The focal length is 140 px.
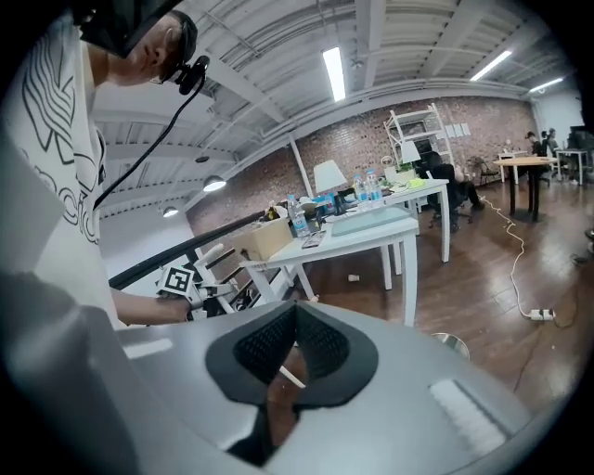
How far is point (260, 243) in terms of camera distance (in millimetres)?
582

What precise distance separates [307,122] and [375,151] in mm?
1658

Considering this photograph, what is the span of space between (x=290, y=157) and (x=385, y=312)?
349.3cm

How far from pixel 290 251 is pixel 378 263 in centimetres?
126.8

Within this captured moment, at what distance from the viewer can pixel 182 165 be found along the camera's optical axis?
9.238 ft

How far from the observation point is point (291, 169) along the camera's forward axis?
328.5 centimetres

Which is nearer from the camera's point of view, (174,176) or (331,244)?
(331,244)

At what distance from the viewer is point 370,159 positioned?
2630mm

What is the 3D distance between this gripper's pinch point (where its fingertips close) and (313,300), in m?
1.260

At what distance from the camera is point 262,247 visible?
0.585 meters

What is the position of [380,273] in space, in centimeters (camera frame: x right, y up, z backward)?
(83.1, -39.2, -124.9)

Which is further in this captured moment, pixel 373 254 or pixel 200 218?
pixel 200 218

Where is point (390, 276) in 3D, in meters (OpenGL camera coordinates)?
(0.745, -0.347, -0.981)

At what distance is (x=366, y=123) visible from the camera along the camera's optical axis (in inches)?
94.56

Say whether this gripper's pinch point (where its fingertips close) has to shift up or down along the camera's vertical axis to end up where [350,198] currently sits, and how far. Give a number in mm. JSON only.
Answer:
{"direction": "up", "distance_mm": 388}

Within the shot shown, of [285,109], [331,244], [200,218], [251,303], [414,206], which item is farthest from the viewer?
[200,218]

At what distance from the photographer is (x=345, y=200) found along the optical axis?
129.2 centimetres

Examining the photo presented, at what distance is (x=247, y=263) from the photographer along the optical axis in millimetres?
676

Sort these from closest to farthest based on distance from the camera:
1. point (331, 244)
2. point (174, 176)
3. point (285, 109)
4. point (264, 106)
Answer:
1. point (331, 244)
2. point (264, 106)
3. point (285, 109)
4. point (174, 176)

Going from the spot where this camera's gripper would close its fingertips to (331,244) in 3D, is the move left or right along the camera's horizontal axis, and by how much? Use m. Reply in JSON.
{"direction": "right", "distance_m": 0.136}

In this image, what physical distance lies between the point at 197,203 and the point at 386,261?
20.403 feet

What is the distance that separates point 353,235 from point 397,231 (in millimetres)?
160

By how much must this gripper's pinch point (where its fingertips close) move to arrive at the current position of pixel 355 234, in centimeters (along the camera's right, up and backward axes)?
(22.8, 5.1, -39.8)

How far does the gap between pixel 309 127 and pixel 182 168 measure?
3.421 meters

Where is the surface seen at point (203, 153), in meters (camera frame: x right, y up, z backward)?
(-2.172, 1.870, -2.670)

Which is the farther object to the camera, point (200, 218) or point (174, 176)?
point (200, 218)

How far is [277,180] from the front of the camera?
3505 millimetres
